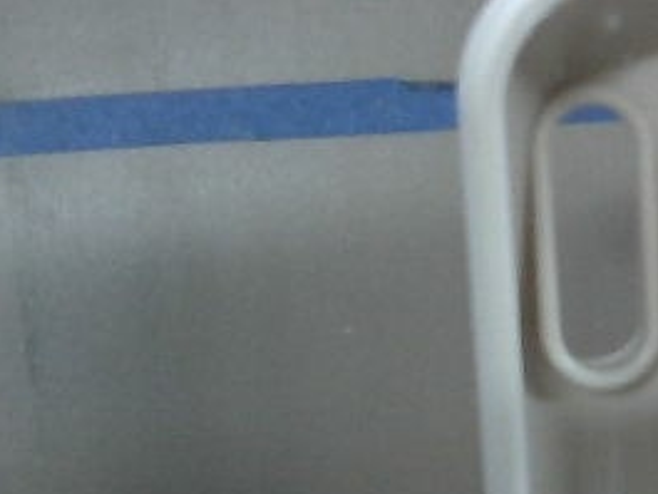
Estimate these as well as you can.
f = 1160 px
> Does pixel (199, 105) fall at a range of less than 0.14 m from the camera?
no
> Distance from camera to pixel (612, 50): does it exceed 0.07 m?
yes
> Can you tell how far pixel (65, 142) is from the camera?
0.225 m
> Give me the depth of pixel (281, 381).
0.219 m
> Would you say pixel (403, 249) lies more than 0.38 m from where the camera is?
no
> Please estimate how far pixel (612, 50) lies from pixel (351, 450).
0.111 m
